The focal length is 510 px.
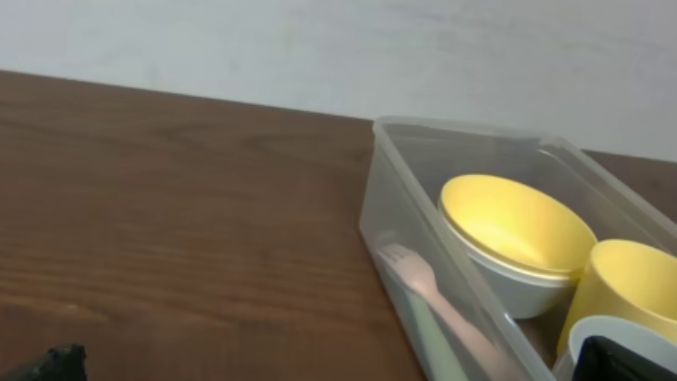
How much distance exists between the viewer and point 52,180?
398 millimetres

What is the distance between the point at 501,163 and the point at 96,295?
0.335 metres

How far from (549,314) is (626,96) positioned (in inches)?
16.69

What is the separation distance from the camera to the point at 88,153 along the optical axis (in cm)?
44.1

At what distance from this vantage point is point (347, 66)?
59.4 cm

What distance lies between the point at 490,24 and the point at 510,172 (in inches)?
8.81

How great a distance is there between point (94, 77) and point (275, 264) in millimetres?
341

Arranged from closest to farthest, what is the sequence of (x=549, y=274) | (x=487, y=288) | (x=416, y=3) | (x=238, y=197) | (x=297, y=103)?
(x=487, y=288)
(x=549, y=274)
(x=238, y=197)
(x=416, y=3)
(x=297, y=103)

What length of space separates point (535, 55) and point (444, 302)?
423 millimetres

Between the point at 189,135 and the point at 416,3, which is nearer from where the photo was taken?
the point at 189,135

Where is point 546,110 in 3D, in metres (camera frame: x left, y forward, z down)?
(-0.269, 0.667, -0.105)

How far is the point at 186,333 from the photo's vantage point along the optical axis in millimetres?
307

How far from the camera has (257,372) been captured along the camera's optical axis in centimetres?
29.6

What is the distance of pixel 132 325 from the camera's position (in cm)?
30.2

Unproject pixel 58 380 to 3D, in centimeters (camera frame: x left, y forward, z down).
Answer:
(4.8, 8.4, 3.2)

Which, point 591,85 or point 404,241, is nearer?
point 404,241

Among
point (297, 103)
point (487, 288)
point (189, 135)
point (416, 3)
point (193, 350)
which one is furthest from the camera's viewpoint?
point (297, 103)

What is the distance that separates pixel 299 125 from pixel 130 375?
363 mm

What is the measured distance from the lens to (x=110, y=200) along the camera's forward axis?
1.296 feet

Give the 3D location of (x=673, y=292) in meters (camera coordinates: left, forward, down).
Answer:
(-0.212, 0.327, 0.065)

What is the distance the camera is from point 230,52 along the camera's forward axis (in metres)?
0.564

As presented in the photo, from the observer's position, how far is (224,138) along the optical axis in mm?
519

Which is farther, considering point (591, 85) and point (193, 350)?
point (591, 85)
